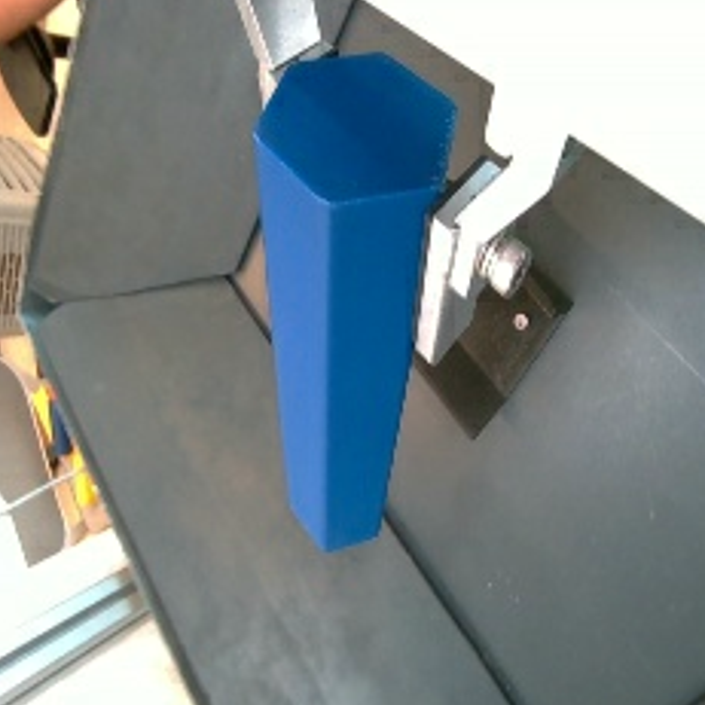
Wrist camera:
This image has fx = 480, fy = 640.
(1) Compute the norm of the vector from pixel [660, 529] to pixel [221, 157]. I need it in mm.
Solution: 464
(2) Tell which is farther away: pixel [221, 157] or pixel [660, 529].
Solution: pixel [221, 157]
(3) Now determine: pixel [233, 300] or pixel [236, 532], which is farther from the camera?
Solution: pixel [233, 300]
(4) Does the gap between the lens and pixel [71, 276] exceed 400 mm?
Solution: yep
